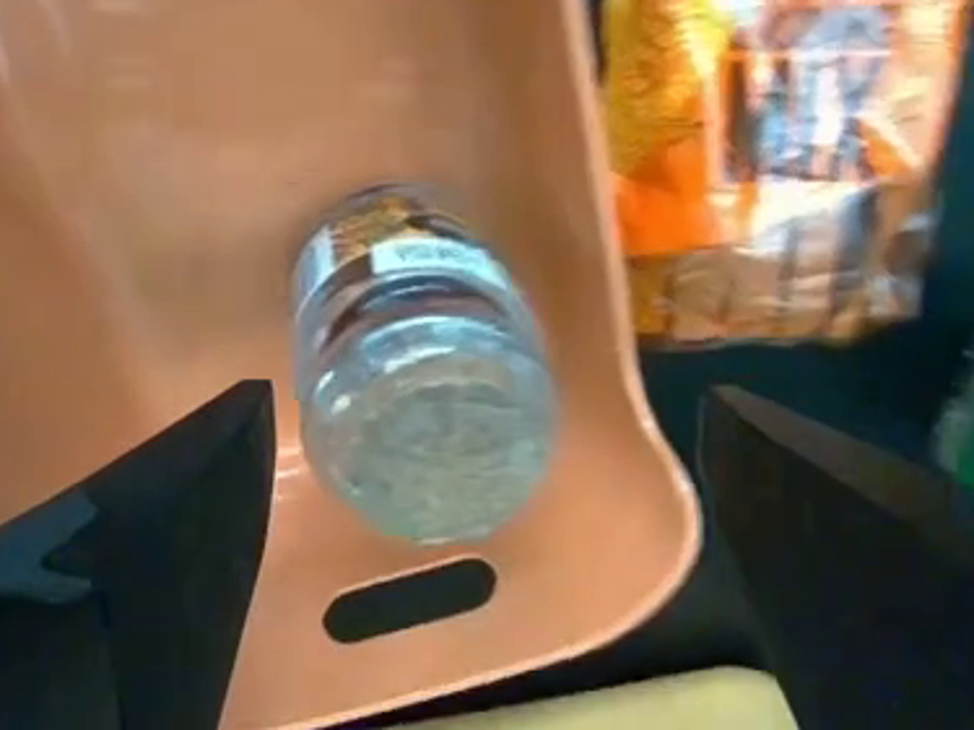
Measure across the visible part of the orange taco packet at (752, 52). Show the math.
Physical span: about 6.8 cm
Edges: (602, 21), (955, 96)
Apparent span = sqrt((955 - 602)^2 + (96 - 21)^2) = 361 px
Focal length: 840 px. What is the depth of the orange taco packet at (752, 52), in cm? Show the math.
Depth = focal length * physical span / apparent span = 840 * 6.8 / 361 = 15.8 cm
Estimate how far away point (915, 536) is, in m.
0.066
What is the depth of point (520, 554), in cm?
15.9
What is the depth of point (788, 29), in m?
0.148
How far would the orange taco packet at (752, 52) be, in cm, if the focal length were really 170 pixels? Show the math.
Depth = focal length * physical span / apparent span = 170 * 6.8 / 361 = 3.2 cm
